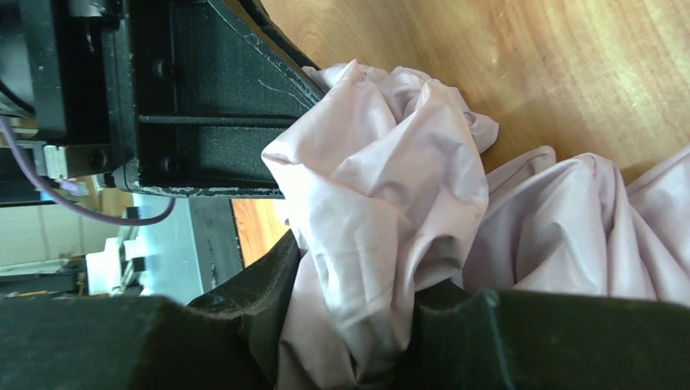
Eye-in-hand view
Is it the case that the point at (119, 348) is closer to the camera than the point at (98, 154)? Yep
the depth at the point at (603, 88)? 0.089 metres
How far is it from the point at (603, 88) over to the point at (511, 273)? 0.056 metres
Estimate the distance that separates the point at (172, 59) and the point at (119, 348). 0.097 metres
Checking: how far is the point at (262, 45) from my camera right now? 0.096 metres
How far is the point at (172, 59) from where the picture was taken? 0.104 metres
